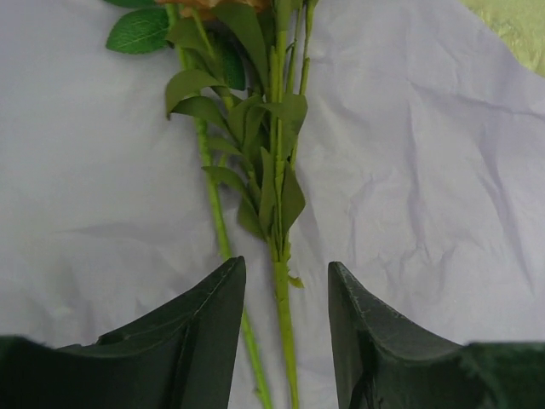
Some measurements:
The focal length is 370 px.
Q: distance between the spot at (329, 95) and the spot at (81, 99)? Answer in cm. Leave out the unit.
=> 12.2
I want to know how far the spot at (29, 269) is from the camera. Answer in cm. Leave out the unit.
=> 17.8
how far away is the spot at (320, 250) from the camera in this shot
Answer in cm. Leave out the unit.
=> 20.0
